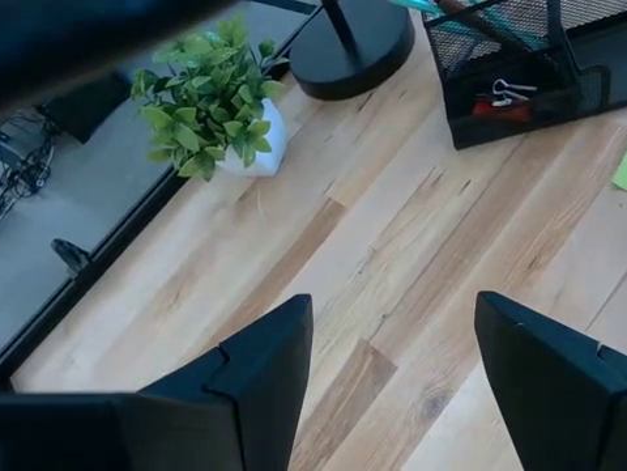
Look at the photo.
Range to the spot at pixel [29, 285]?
about 233.1 centimetres
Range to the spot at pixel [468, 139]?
about 36.9 centimetres
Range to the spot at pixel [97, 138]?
about 276.1 centimetres
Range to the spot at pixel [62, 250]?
about 53.4 centimetres
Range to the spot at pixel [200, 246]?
about 47.7 centimetres
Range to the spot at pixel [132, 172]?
about 239.4 centimetres
